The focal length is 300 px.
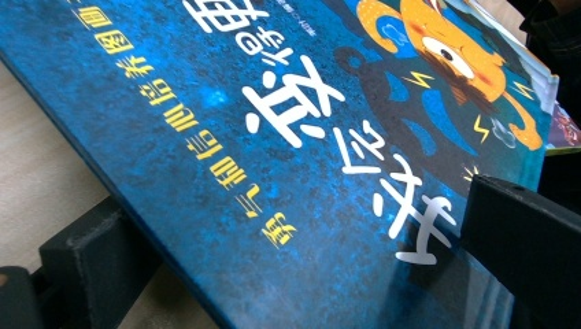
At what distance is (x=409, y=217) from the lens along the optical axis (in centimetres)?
9.1

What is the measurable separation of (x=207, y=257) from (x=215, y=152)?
0.084 ft

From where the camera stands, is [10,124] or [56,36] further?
[10,124]

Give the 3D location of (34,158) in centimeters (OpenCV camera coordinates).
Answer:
(-8.6, -0.2, 9.9)

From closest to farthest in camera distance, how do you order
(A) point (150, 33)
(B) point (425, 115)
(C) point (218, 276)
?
(C) point (218, 276)
(A) point (150, 33)
(B) point (425, 115)

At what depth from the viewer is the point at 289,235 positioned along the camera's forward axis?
0.072m

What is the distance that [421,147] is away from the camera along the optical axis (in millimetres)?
110

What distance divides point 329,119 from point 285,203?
3.5 centimetres

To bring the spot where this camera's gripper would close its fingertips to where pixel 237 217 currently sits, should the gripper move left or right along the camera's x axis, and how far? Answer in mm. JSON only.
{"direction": "left", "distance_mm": 22}

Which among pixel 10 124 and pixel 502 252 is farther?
pixel 10 124

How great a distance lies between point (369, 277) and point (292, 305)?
22 mm

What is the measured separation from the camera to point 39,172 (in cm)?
9.8

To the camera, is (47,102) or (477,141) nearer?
(47,102)

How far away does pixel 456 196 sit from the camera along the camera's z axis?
0.339ft

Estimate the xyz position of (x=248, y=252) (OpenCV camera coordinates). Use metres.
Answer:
(-0.009, 0.020, 0.066)

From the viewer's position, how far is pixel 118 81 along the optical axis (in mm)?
74

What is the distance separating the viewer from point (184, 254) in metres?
0.061

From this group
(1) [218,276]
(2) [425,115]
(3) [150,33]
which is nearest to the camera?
(1) [218,276]

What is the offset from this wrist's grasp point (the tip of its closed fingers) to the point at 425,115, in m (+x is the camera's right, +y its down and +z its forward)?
(0.048, -0.028, 0.013)

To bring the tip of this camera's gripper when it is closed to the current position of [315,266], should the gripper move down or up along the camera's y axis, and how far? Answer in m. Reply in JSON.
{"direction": "down", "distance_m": 0.017}

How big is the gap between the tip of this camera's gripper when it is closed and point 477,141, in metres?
0.080

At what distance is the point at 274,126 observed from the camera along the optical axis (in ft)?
0.284

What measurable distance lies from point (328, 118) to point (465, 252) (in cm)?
6.0

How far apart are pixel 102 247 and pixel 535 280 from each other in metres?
0.095

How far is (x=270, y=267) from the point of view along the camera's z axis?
6.7 centimetres

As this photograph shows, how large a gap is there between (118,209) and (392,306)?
0.069 meters

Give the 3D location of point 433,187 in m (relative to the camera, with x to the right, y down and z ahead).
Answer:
(0.049, 0.008, 0.101)
